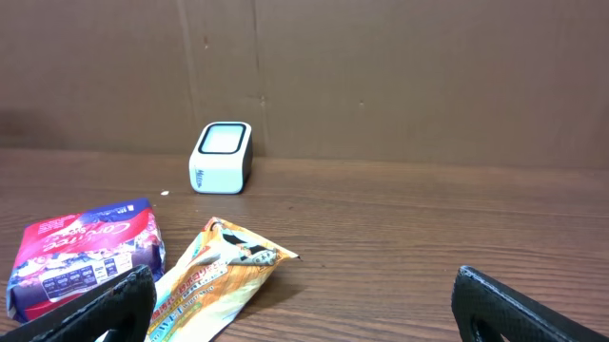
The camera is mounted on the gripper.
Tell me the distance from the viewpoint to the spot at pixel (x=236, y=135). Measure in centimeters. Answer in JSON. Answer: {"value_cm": 54.1}
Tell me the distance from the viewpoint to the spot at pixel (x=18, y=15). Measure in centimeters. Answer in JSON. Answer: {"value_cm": 61.3}
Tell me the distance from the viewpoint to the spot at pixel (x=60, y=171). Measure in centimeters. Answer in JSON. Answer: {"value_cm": 61.8}
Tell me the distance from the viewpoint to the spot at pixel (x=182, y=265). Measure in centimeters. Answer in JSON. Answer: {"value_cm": 31.1}
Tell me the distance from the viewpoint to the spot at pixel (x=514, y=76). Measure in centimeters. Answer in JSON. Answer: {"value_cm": 52.3}
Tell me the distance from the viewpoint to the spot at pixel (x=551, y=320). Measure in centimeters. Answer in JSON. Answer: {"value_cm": 6.1}
